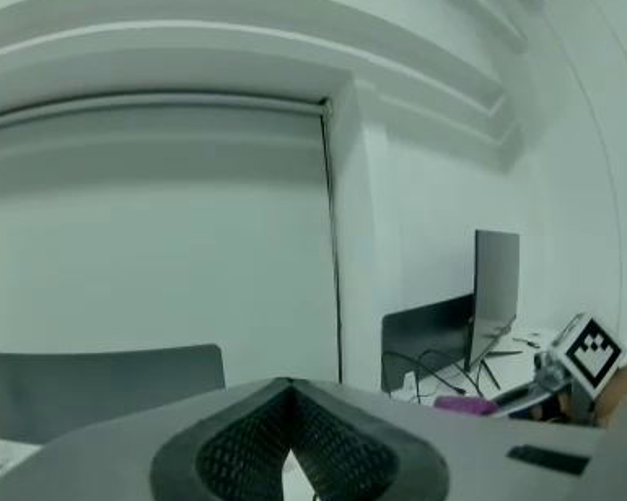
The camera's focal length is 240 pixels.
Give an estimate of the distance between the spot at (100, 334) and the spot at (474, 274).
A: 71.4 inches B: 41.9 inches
B: 41.9 inches
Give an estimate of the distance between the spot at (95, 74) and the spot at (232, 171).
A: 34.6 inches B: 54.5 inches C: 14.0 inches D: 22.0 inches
D: 22.0 inches
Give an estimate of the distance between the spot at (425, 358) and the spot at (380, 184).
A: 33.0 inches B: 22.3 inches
B: 22.3 inches
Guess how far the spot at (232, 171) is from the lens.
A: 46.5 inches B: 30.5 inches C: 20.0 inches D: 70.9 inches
B: 30.5 inches
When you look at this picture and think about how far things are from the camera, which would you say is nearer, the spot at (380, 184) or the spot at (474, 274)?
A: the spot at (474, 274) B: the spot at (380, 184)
A: the spot at (474, 274)
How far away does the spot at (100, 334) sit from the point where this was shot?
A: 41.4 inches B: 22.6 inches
B: 22.6 inches
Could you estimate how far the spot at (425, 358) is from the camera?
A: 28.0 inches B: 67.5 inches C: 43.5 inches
A: 28.0 inches
